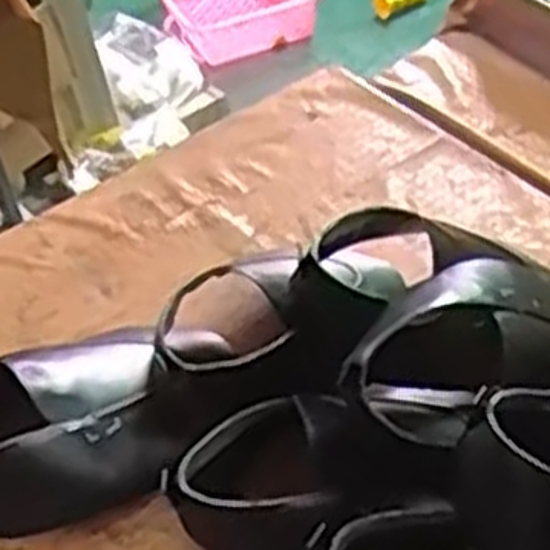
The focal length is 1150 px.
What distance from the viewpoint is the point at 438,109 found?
1.172 meters

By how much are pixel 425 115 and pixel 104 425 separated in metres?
0.500

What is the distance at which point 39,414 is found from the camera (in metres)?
0.836

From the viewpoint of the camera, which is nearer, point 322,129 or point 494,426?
point 494,426

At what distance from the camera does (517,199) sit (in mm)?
1031

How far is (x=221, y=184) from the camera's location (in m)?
1.108

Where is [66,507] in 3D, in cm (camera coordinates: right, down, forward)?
(-14.6, 16.5, 83.2)

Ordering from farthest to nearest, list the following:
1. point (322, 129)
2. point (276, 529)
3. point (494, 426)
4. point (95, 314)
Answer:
point (322, 129) > point (95, 314) > point (276, 529) > point (494, 426)

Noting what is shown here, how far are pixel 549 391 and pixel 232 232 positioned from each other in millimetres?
434

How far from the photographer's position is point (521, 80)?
47.66 inches

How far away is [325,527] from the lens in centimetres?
69.7

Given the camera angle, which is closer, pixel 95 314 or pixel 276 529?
pixel 276 529

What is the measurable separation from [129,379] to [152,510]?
0.389ft

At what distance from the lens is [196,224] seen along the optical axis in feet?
3.517

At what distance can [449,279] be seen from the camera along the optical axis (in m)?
0.781

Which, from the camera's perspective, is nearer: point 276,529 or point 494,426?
point 494,426

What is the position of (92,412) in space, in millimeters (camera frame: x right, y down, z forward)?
(-129, 99, 843)

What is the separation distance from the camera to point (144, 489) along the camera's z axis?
0.843 meters

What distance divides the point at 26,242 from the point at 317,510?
0.457 meters

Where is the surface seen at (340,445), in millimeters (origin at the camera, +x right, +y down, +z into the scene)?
(44, 114, 768)

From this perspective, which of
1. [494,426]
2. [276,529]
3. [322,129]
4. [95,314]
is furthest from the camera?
[322,129]

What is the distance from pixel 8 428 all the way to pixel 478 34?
27.24 inches

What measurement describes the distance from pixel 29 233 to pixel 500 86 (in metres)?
0.508
